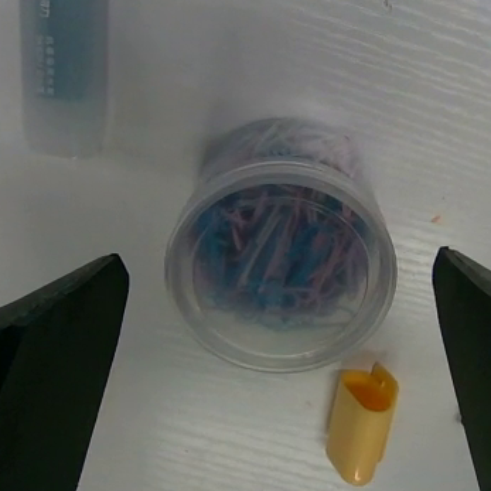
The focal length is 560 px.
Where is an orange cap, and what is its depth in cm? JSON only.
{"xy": [367, 394], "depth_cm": 20.7}
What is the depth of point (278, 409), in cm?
22.1
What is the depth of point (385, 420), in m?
0.203
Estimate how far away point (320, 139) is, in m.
0.179
